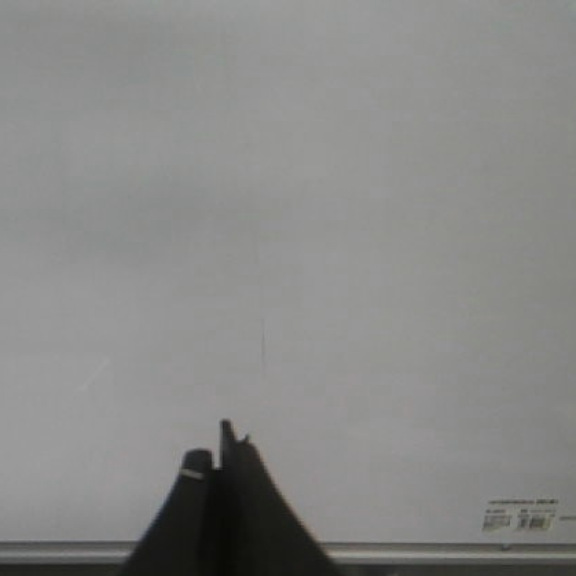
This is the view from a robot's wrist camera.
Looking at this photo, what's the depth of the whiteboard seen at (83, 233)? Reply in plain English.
Around 35.0 cm.
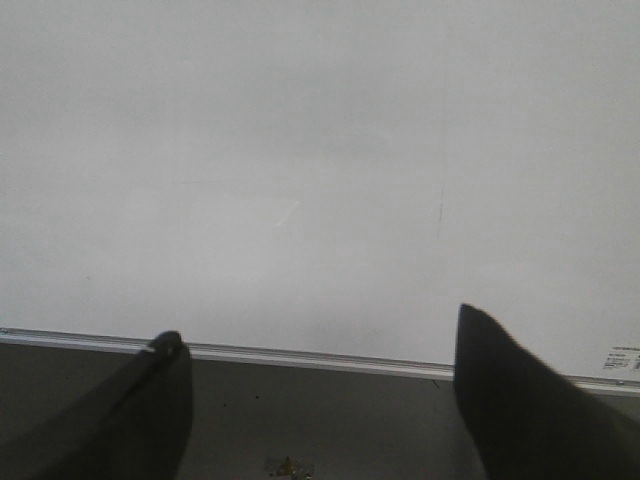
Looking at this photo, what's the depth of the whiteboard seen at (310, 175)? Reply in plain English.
Around 33.2 cm.
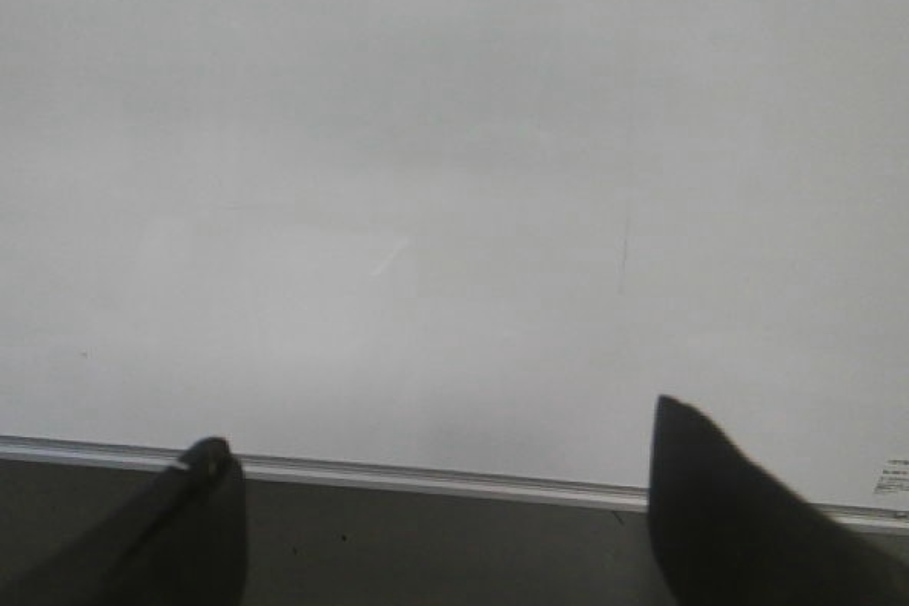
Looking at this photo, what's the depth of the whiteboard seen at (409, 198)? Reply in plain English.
Around 33.3 cm.
